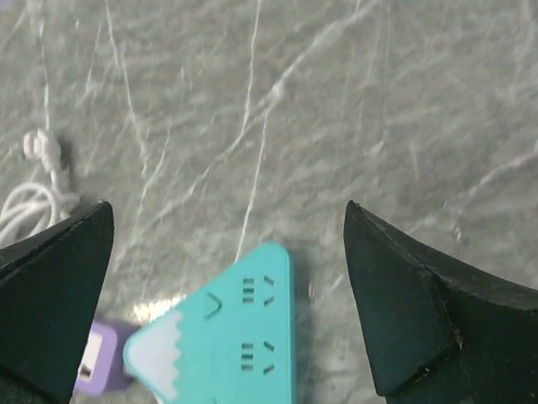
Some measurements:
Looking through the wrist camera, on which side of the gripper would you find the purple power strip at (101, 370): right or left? left
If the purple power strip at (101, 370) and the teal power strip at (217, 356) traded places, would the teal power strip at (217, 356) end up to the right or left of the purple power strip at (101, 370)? left
